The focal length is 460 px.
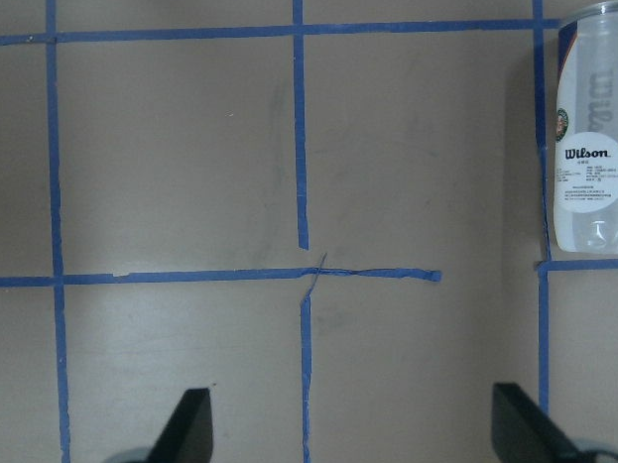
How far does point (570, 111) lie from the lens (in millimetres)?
403

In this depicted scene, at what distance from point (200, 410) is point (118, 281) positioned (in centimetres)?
36.3

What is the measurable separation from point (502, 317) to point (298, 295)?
20.6 cm

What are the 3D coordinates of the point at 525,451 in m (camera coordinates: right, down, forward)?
(0.058, 0.059, 0.122)

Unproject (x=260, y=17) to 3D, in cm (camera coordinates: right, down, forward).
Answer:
(-4.8, -21.0, 45.0)

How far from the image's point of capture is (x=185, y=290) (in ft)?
1.509

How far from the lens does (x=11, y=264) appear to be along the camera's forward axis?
18.11 inches

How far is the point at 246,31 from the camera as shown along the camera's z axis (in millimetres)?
451

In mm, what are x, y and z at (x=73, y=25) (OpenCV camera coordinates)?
(-231, -203, 452)

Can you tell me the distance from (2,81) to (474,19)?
469 millimetres

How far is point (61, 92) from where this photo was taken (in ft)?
1.490

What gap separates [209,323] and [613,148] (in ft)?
1.309

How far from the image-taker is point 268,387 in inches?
18.21

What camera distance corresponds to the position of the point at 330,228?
0.457 m

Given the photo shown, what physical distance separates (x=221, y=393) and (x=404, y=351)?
0.188 m

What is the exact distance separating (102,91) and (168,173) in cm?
10.3

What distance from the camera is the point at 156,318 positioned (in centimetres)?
46.1

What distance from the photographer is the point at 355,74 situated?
0.451 metres
